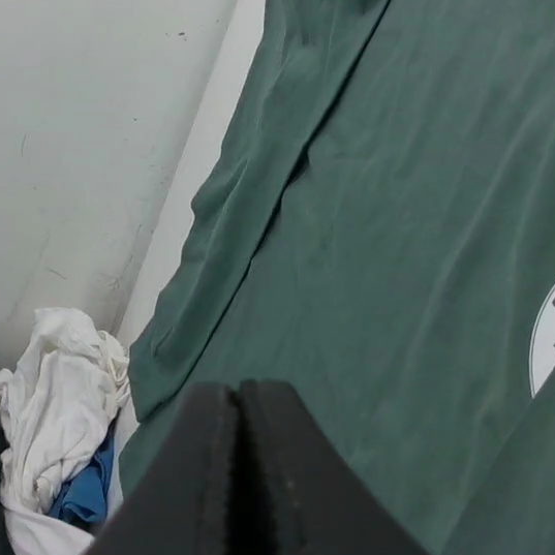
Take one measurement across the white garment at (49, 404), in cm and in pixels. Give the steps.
Physical span ≈ 15.7 cm
Edge pixels: (2, 473), (100, 332)
Apparent span = √((100 - 2)² + (473 - 332)²) = 172 px
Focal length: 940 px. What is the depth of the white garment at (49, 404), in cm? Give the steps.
Distance = focal length · physical span / apparent span = 940 · 15.7 / 172 = 85.8 cm
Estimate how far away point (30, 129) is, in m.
0.828
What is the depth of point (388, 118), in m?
0.452
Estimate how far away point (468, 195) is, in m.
0.369
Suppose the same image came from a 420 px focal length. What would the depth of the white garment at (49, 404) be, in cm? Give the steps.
Distance = focal length · physical span / apparent span = 420 · 15.7 / 172 = 38.3 cm
